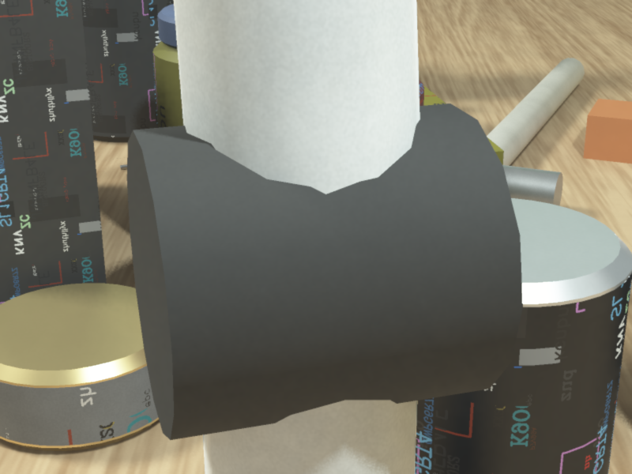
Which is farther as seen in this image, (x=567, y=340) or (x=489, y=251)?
(x=567, y=340)

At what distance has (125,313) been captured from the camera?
1.400 feet

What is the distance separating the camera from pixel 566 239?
0.988ft

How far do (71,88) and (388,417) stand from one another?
284 millimetres

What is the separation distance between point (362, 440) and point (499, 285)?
0.039 meters

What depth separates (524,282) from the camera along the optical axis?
0.899ft

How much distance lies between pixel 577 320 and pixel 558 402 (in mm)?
25

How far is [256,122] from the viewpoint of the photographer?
0.570 ft

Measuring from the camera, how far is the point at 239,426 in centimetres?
18.8

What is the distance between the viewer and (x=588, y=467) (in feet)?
0.986

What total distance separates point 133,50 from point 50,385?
0.403 m

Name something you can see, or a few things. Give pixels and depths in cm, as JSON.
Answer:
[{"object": "can", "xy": [73, 368], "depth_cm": 38.4}]

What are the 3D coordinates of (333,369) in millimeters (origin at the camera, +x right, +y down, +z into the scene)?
(3, 23, 179)

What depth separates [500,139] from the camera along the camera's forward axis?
2.243ft

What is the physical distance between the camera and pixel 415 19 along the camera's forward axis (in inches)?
7.41

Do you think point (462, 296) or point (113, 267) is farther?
point (113, 267)

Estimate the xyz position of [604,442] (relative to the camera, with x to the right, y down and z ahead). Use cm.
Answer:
(8.5, 6.0, 30.4)

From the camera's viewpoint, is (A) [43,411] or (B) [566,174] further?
(B) [566,174]
